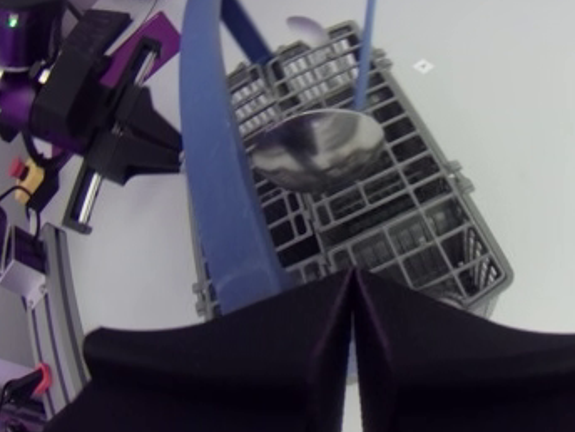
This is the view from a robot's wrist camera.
* **camera depth of the spot at column 142, row 178 (centimetres):** 47.7
* **line length the spot at column 142, row 178 to the spot at column 69, row 387 (centimetres):** 27.9
* **the spot at column 256, row 92 z-depth (centimetres):** 25.5
* **depth of the spot at column 117, row 67 (centimetres):** 68.3
* **farther item, the spot at column 567, row 273 vs the spot at column 84, row 159:** spot at column 84, row 159
* **foreground pick, the spot at column 69, row 387 vs the spot at column 122, row 216:** spot at column 69, row 387
* **3D dist the spot at column 567, row 273 to the spot at column 117, row 67 (centimetres):** 80.0
